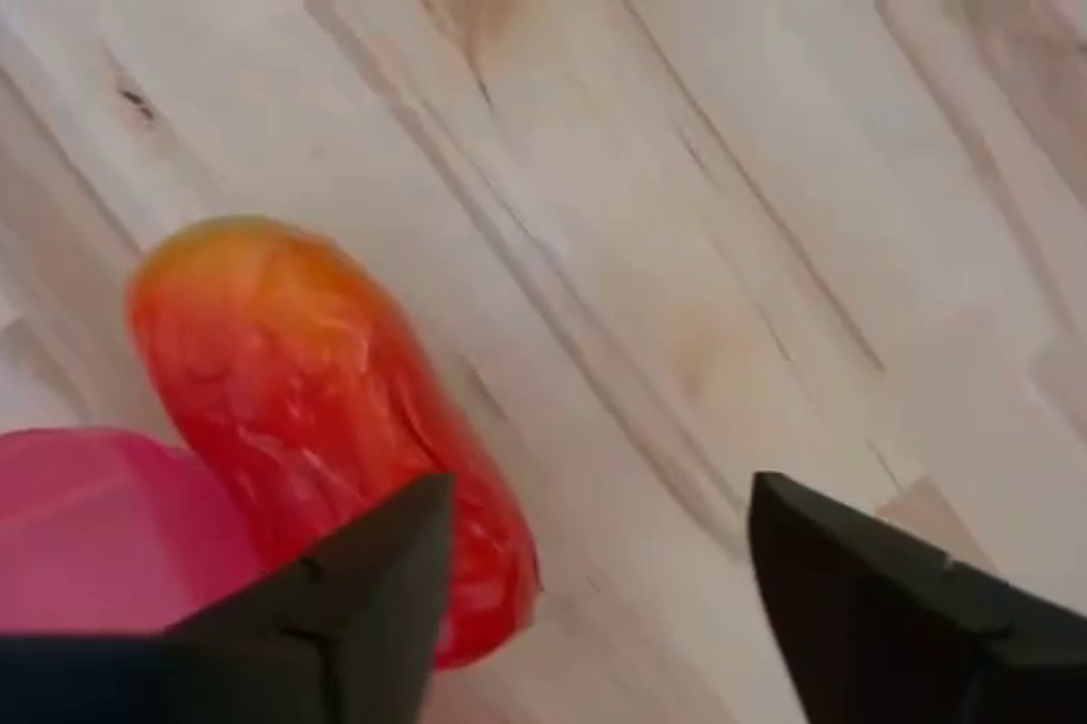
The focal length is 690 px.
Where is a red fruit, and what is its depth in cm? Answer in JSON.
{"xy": [313, 414], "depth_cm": 13.3}
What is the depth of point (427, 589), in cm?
8.9
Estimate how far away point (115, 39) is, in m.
0.185
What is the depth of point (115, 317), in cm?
18.4
